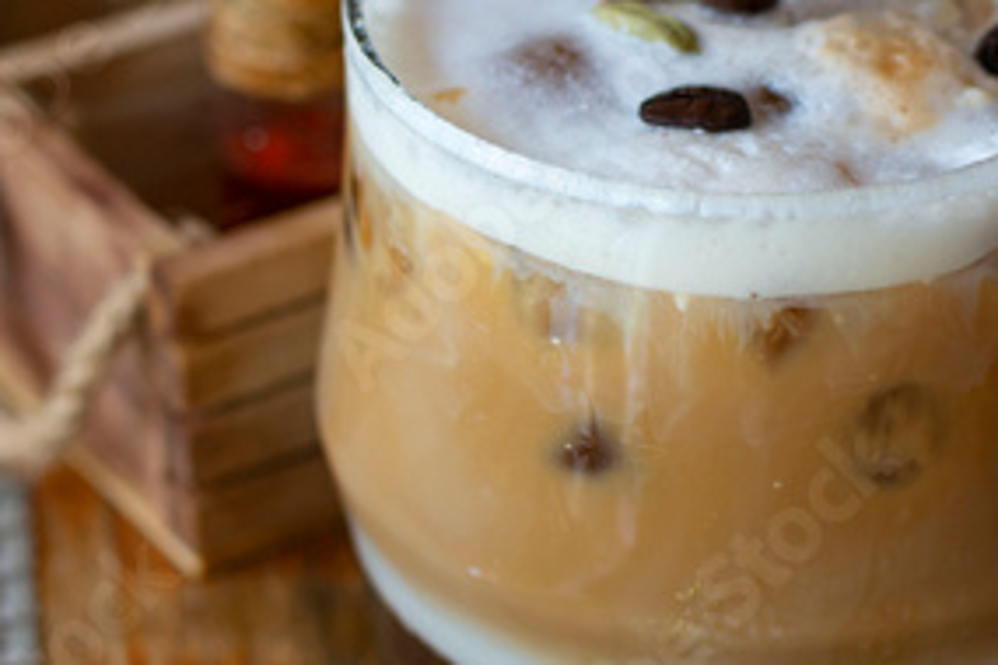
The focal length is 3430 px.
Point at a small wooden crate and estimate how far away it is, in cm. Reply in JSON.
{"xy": [208, 285], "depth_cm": 41.3}
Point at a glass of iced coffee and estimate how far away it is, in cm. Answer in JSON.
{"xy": [740, 295], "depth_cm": 34.8}
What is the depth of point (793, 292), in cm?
34.8
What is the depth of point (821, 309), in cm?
34.9
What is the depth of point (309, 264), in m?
0.42
